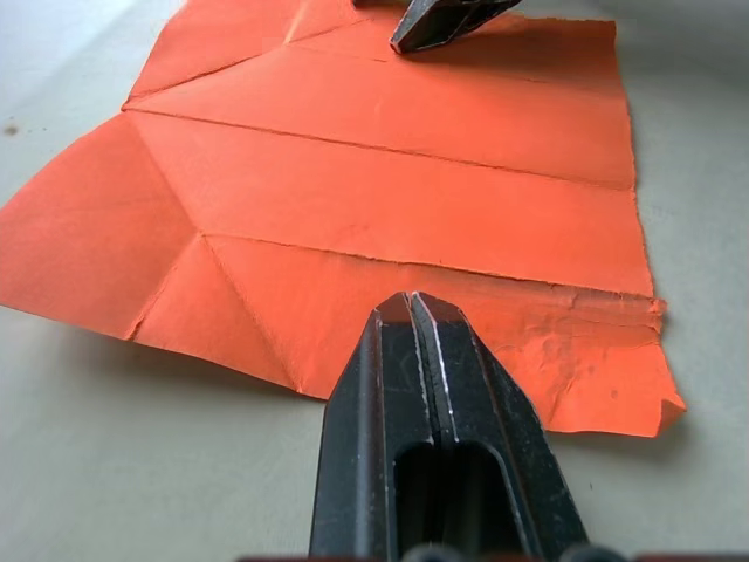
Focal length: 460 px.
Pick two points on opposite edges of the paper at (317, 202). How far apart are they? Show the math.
Physical span: about 14.5 cm
Edges: (32, 178), (642, 231)
Span in the image = sqrt((642 - 32)^2 + (231 - 178)^2) = 612 px
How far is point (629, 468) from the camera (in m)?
0.086
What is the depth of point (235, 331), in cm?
9.4
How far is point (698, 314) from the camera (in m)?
0.104
